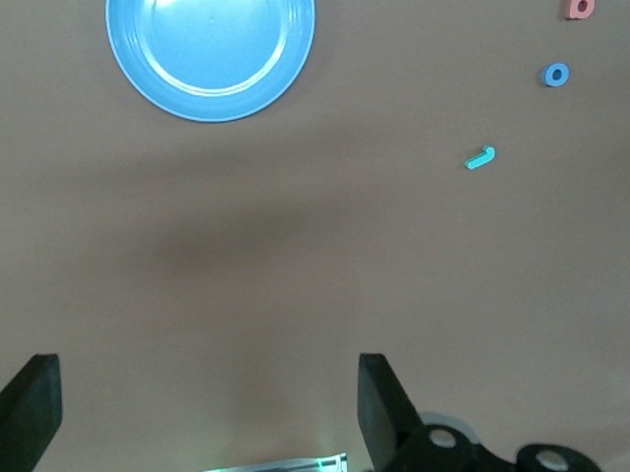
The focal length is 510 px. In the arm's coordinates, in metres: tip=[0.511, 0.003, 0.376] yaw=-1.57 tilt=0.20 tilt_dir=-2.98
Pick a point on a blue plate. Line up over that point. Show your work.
Blue plate: pixel (210, 1)
Where the gripper would land: (220, 130)
Offset right in the image: about -0.006 m
Offset up in the image: about 0.128 m
Image right, in the arm's axes = (cos(yaw), sin(yaw)) = (cos(-1.57), sin(-1.57)) = (0.001, -1.000)
Image up, in the arm's axes = (-sin(yaw), cos(yaw)) = (1.000, 0.001)
Move = offset right * image right + offset up * image up = -0.006 * (0.001, -1.000) + 0.128 * (1.000, 0.001) = (0.128, 0.006) m
New position = tip + move = (0.511, 0.003) + (0.128, 0.006) = (0.639, 0.009) m
Length of the move = sqrt(0.128^2 + 0.006^2) = 0.128 m
Already lined up (within 0.02 m)? 0.128 >= 0.02, so no
